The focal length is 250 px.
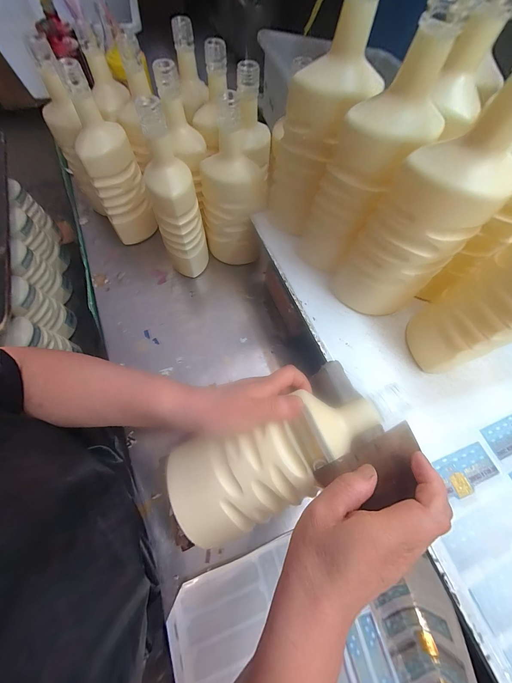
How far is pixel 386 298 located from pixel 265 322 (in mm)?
216

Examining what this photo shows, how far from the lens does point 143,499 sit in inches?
13.82

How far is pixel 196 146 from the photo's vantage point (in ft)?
1.26

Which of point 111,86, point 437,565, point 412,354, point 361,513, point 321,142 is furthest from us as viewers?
point 111,86

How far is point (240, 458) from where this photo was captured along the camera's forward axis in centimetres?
24.1

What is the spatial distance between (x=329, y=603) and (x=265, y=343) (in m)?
0.34

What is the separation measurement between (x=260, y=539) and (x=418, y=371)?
29.7 centimetres

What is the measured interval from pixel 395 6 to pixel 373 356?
34.8cm

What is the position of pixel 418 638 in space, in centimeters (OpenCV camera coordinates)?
(19.1, 34.9, 29.8)

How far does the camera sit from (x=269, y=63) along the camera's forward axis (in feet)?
1.95

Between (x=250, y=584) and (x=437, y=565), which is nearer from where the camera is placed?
(x=437, y=565)

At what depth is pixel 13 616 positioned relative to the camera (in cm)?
15.9

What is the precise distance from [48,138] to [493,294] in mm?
1436

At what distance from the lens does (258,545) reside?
32.8 cm

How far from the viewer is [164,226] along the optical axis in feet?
1.31

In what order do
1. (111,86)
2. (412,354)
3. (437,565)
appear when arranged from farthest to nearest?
1. (111,86)
2. (412,354)
3. (437,565)

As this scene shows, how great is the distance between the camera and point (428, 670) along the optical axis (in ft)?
0.95

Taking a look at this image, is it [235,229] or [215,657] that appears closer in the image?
[215,657]

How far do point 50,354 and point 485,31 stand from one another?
0.53m

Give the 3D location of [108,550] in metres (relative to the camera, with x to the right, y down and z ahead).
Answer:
(-0.130, 0.183, 0.222)

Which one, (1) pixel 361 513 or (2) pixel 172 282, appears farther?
(2) pixel 172 282

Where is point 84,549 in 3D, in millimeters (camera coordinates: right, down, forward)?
(-142, 173, 210)

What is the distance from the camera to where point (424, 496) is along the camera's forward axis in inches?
6.65
